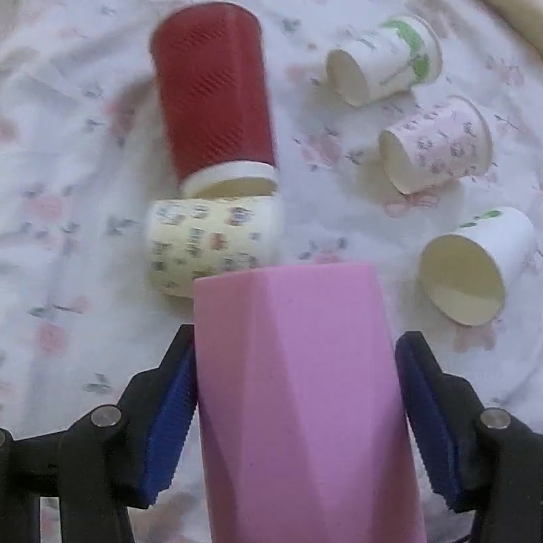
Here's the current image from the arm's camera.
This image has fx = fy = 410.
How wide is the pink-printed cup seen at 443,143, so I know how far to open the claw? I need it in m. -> roughly 0.054m
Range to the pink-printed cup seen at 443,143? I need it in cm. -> roughly 27.7cm
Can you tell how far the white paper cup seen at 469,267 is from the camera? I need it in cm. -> roughly 25.5cm
